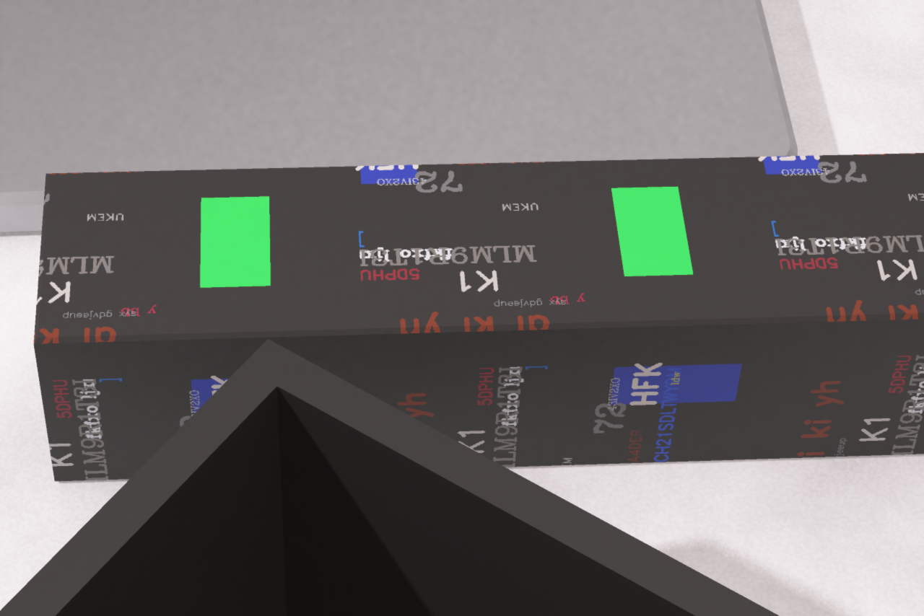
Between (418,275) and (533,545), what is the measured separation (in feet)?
0.30

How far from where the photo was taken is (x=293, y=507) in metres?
0.42

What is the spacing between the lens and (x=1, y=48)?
21.46 inches

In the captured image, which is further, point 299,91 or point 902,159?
point 299,91

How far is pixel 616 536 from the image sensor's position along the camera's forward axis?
0.38m

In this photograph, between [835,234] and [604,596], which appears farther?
[835,234]

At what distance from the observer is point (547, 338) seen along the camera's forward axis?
45.5 centimetres

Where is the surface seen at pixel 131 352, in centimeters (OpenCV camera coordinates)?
(-6.1, 0.8, 45.0)

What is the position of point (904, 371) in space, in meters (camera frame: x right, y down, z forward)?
(0.086, 0.012, 0.468)

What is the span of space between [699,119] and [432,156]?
6.1cm

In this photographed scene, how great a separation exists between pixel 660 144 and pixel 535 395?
0.09 metres

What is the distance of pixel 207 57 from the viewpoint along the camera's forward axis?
0.55 metres

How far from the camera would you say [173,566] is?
15.55 inches

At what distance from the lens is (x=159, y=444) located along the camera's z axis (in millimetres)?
471

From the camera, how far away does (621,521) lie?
1.561 feet

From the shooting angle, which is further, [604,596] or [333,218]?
[333,218]

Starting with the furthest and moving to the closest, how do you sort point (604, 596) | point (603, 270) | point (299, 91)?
point (299, 91) → point (603, 270) → point (604, 596)

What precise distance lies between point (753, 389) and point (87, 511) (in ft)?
0.43

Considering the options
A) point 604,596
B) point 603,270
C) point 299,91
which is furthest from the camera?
point 299,91

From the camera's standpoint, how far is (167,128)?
0.53 meters

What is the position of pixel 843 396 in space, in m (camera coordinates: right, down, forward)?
(0.075, 0.017, 0.473)

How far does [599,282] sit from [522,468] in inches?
1.81

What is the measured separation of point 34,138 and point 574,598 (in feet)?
0.65
